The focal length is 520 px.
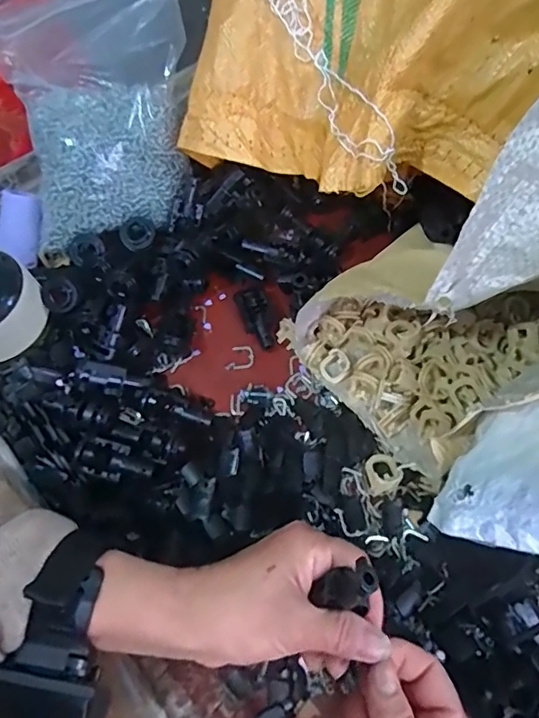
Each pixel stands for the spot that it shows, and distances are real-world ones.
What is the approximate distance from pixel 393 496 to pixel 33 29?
16.46 inches

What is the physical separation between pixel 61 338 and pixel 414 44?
0.333m

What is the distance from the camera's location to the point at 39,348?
16.51 inches

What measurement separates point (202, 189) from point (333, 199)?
11.8cm

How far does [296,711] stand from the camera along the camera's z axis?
1.098ft

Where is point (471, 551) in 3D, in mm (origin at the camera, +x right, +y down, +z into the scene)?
(129, 121, 340)

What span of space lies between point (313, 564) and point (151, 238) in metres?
0.270

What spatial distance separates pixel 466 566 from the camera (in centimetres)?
33.8

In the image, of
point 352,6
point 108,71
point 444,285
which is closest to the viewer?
point 444,285

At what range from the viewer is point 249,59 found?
37.2cm

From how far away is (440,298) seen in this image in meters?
0.275

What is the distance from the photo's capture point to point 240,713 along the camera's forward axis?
0.338 metres

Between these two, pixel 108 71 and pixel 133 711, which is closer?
pixel 133 711

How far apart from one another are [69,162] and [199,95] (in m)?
0.113

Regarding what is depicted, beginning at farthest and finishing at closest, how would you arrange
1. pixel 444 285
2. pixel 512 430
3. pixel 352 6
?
pixel 352 6, pixel 512 430, pixel 444 285

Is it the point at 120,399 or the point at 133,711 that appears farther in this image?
the point at 120,399

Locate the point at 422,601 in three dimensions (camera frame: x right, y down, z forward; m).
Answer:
(0.095, 0.148, 0.337)

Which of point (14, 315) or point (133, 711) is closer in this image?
point (133, 711)

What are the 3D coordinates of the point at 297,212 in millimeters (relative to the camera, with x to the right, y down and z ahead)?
(26, -134, 463)

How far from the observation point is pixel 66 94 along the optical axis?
15.85 inches

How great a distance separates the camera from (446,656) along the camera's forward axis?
322 millimetres

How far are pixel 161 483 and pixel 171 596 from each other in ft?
0.359

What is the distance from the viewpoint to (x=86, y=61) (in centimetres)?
40.1
